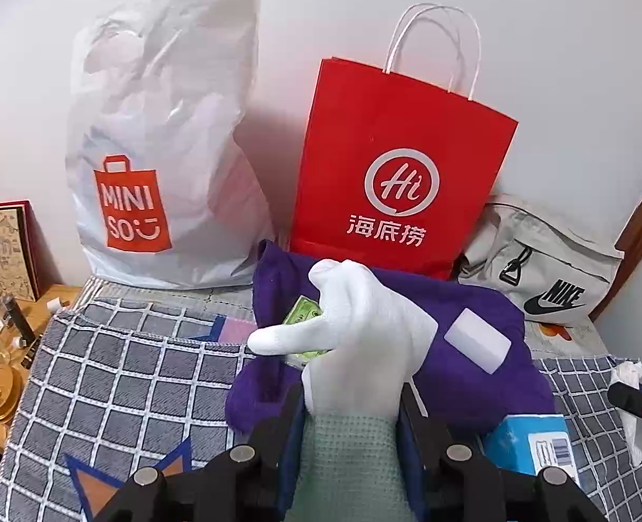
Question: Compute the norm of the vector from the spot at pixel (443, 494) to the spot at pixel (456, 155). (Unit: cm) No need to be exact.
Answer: 34

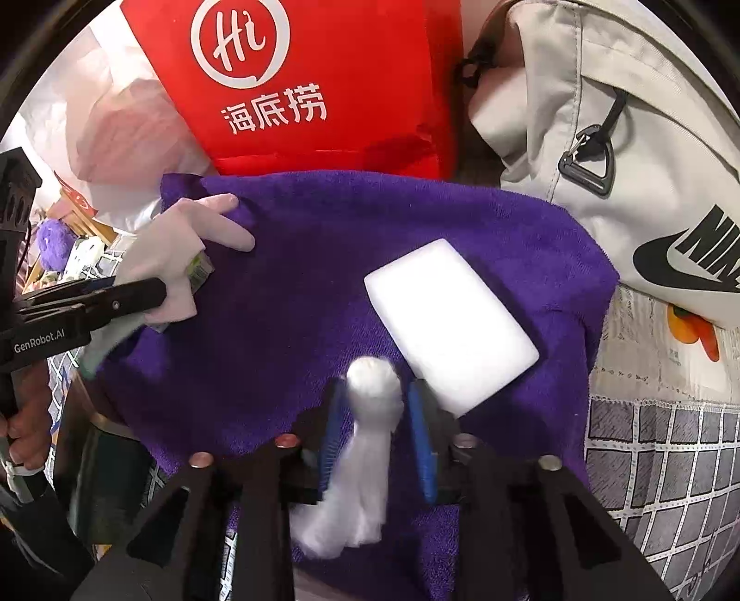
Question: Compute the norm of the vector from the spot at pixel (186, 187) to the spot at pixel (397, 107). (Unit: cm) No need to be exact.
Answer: 21

